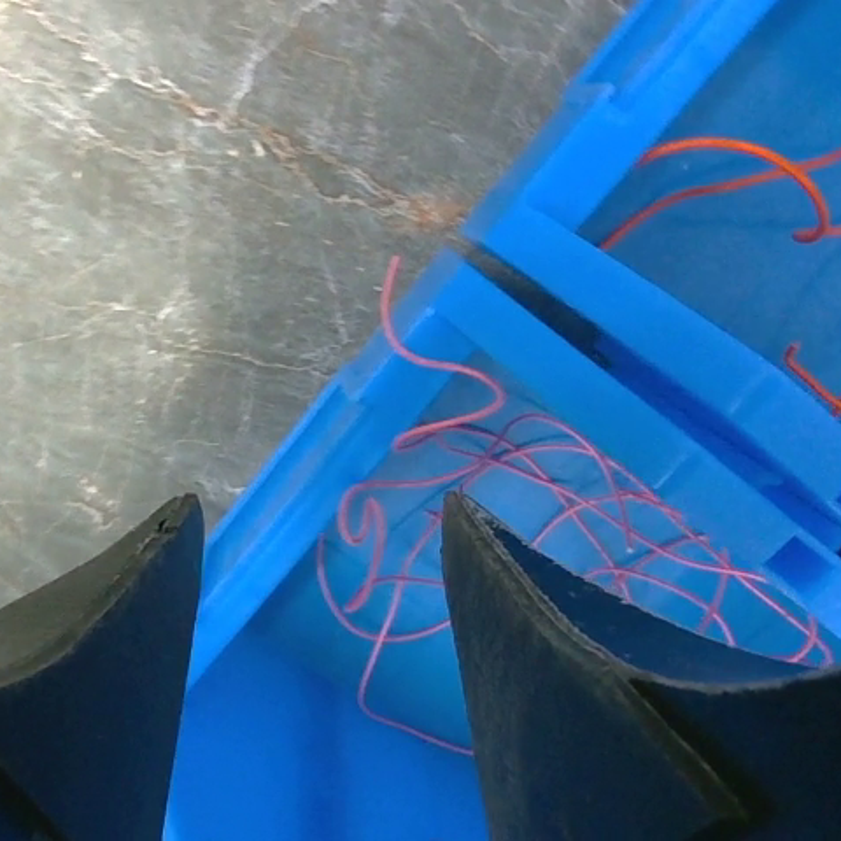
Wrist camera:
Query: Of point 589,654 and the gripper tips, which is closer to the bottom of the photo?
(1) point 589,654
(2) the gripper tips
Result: 1
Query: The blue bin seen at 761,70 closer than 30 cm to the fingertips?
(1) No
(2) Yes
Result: 2
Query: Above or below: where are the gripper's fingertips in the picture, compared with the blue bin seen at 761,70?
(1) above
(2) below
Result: 2
